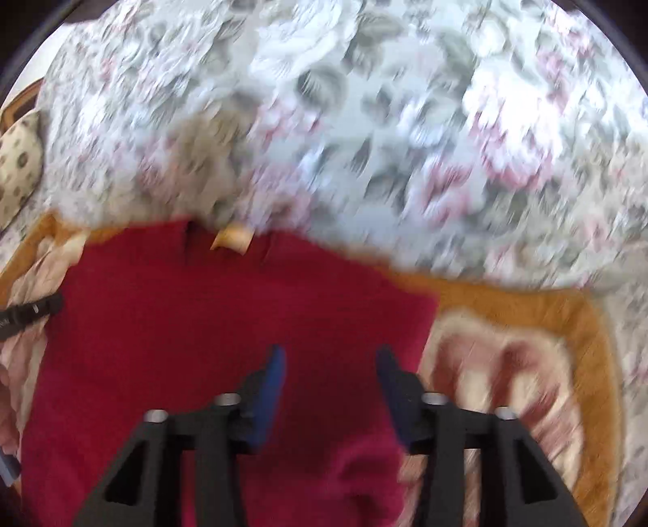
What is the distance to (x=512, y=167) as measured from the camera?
0.166m

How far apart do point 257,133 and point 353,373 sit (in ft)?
0.730

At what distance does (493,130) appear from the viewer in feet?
0.516

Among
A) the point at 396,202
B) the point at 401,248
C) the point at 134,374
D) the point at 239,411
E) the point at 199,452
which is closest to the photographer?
the point at 199,452

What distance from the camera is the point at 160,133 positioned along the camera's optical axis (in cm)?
20.9

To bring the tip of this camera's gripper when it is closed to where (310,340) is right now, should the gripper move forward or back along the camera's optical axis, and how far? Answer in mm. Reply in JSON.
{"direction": "forward", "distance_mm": 33}

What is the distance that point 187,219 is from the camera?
254mm

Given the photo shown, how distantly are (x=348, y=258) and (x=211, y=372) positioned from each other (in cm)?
16.9

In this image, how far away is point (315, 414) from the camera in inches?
5.17

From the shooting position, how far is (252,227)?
261mm

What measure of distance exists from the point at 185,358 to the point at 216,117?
230mm

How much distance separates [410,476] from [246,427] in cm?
12.1

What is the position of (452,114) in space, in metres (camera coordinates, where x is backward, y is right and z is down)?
(-0.163, 0.113, -0.154)

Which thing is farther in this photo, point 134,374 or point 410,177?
point 410,177

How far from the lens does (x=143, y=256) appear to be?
0.740 feet

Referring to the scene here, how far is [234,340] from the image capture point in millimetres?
166

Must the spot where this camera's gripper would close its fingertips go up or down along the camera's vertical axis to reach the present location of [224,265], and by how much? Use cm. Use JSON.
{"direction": "up", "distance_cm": 5.8}

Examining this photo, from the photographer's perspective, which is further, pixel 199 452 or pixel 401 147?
pixel 401 147

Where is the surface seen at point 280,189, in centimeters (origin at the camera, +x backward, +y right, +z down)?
(-22.7, -4.4, -9.6)

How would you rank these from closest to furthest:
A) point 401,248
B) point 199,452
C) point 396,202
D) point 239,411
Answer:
point 199,452 → point 239,411 → point 396,202 → point 401,248

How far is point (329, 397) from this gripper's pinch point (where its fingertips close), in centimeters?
2.9

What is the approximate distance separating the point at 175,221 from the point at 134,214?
0.114m

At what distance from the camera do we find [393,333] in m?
0.161

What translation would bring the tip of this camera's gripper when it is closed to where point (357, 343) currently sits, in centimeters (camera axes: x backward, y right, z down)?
(-2.8, 1.9, 0.0)

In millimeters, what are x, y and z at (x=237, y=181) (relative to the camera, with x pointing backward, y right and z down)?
(-229, -90, -109)

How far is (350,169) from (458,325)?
16.8cm

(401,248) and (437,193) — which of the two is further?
(401,248)
